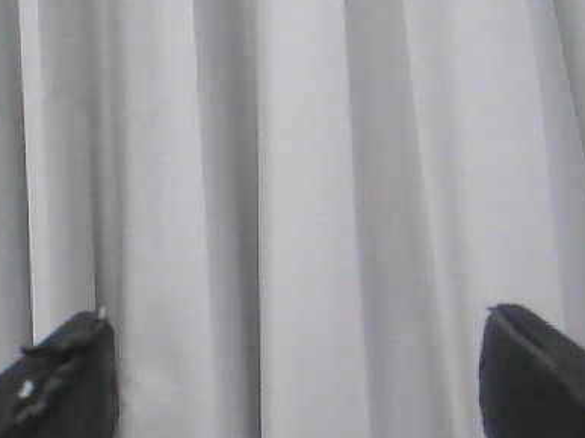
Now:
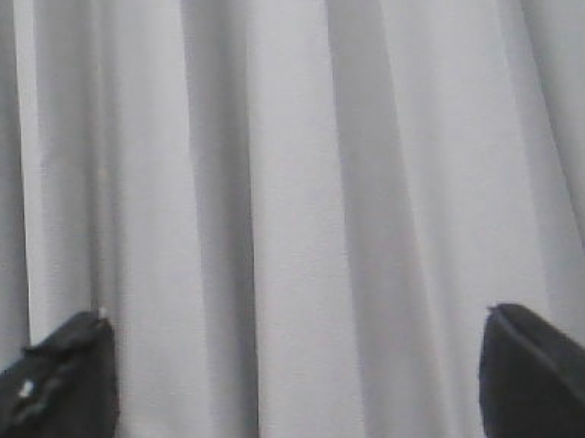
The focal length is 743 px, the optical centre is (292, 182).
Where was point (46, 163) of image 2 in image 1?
[48, 103]
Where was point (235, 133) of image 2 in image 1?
[244, 79]
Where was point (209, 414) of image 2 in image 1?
[211, 364]
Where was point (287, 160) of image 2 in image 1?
[298, 108]
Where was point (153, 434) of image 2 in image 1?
[153, 382]
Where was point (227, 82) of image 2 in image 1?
[238, 25]
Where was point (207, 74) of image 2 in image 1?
[217, 16]
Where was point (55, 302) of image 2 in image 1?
[55, 246]
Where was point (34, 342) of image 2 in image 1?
[33, 285]
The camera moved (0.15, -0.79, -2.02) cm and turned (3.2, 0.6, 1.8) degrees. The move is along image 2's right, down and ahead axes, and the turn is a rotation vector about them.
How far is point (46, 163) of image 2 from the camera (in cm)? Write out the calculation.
Match in image 1: (48, 103)
Lens distortion: small
With the camera's turn undone = (48, 103) rotated by (-3.2, -0.6, -1.8) degrees = (39, 152)
Disparity in y = 152 - 163 = -11 px
Pixels from centre = 152 - 182 = -30 px
Depth = (focal length * move down - pixels from centre * move ahead) / disparity = (743 * (-0.79) - (-30) * (-2.02)) / (-11) = (-586.97 - 60.6) / (-11) = -647.57 / (-11) = 58.9 cm
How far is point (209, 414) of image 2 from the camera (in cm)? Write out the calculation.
Match in image 1: (211, 364)
Lens distortion: small
With the camera's turn undone = (211, 364) rotated by (-3.2, -0.6, -1.8) degrees = (208, 412)
Disparity in y = 412 - 414 = -2 px, too small to triangulate
Depth ≈ 57.7 cm
